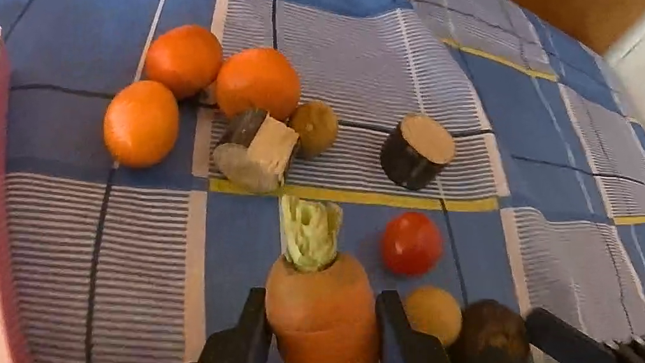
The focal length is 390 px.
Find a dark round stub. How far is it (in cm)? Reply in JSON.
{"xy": [418, 152], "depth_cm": 19.1}
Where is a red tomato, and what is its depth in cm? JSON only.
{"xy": [412, 244], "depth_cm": 17.1}
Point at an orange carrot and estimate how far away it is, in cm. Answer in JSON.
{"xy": [326, 340], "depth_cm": 9.9}
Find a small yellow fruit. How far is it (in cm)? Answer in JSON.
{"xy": [432, 314], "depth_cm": 15.8}
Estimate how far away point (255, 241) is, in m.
0.168
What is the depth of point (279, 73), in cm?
17.6
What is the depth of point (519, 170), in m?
0.257
